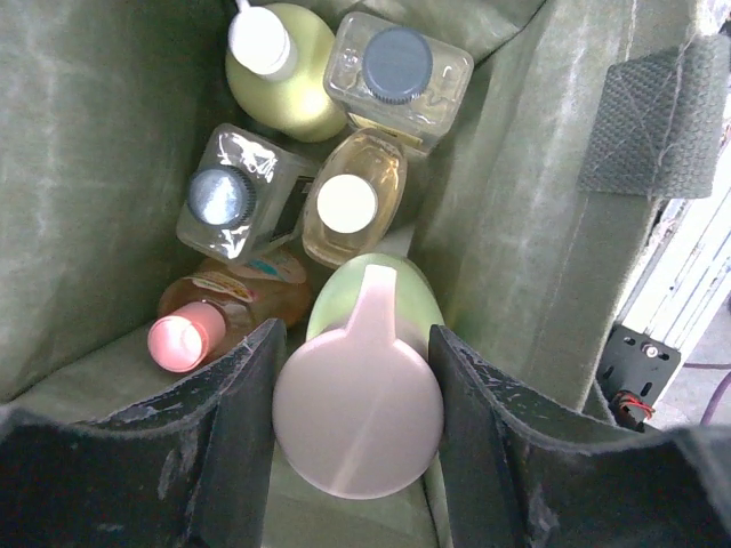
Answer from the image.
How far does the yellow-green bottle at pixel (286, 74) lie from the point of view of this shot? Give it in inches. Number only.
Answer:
10.2
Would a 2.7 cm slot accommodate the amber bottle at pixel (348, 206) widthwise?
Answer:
no
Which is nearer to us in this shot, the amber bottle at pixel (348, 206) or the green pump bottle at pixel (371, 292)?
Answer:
green pump bottle
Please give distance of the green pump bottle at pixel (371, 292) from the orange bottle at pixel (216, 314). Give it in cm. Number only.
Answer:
16.3
